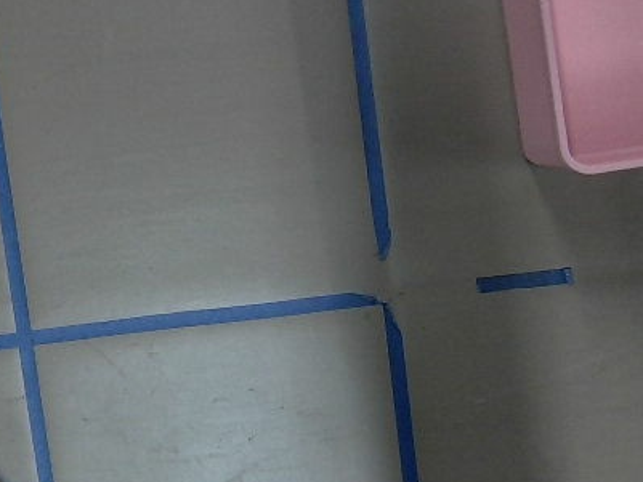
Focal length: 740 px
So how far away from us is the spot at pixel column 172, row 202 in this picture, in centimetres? 47.5
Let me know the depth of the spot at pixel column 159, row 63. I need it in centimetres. 47.1
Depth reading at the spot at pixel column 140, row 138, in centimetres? 47.3
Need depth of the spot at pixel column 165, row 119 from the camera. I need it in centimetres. 47.2
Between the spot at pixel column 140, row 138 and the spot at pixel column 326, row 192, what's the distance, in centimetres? 12.4
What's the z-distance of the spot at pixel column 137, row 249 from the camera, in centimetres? 47.7
